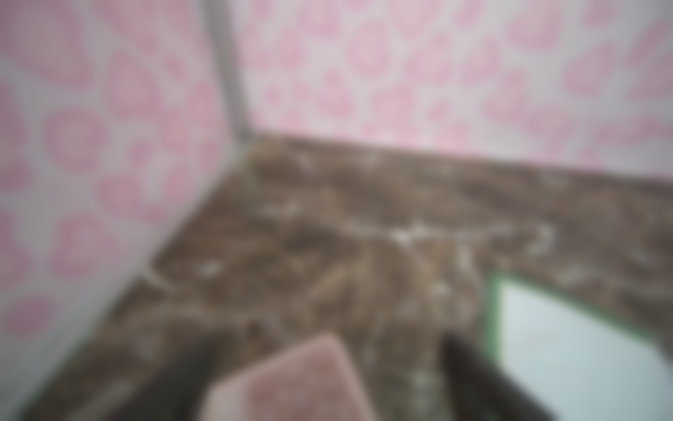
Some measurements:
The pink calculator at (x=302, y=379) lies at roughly 16 centimeters from the camera.
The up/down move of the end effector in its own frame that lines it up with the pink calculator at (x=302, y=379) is 8 centimeters down.
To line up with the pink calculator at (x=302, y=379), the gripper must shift left.
